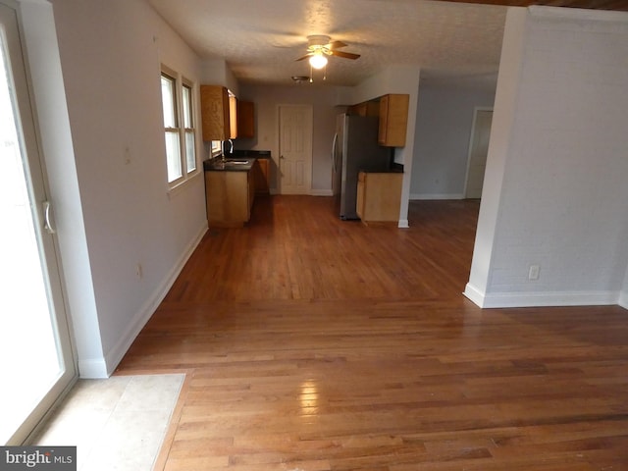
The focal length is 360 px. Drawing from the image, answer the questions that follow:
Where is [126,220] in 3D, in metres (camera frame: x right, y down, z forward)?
(-1.26, -0.10, 2.42)

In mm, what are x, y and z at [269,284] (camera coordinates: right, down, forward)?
(-423, 460, 3412)

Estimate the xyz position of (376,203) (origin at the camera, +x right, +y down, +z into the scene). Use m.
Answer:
(0.97, -0.50, 5.59)

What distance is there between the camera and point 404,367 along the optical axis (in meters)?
2.24

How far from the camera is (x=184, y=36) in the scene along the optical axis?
3898 millimetres

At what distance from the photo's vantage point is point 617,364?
2.33 m

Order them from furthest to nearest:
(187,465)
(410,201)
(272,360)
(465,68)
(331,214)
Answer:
(410,201)
(331,214)
(465,68)
(272,360)
(187,465)

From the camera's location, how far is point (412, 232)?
17.8 feet

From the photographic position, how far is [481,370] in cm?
223

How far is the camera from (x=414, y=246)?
15.5ft

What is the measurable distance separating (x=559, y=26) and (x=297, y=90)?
6.10 metres

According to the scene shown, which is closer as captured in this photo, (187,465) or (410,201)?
(187,465)

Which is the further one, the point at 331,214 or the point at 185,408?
the point at 331,214

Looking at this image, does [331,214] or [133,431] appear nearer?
[133,431]

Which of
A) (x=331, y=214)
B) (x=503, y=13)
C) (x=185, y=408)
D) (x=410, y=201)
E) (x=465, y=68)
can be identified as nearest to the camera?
(x=185, y=408)

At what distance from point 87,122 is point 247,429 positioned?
1.79 metres

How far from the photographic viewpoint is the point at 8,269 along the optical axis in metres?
1.59

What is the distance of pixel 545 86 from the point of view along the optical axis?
2654mm

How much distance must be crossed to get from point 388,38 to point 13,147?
11.3ft

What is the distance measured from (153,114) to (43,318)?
1.85 m

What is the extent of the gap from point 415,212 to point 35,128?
601cm

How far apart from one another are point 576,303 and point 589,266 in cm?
34

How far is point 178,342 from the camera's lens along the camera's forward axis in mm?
2438
